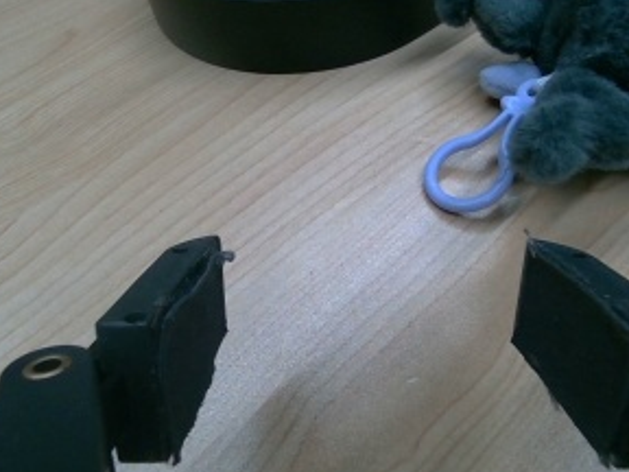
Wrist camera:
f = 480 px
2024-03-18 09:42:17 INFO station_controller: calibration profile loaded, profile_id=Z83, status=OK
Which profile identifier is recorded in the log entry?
The identifier is Z83.
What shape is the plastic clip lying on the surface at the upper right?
The clip forms an elongated, rounded loop.
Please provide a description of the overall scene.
The photograph shows a wooden-looking surface viewed from just above, with two dark gripper fingers at the lower left and lower right. A dark, furry item with a plastic clip lies at the upper right, and the base of a black, rounded object is visible at the top. The area of the surface between the gripper fingers is empty.
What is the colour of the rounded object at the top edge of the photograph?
The rounded object is black.
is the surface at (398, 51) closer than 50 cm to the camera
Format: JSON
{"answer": true}
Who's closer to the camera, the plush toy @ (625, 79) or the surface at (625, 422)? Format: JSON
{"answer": "surface at (625, 422)"}
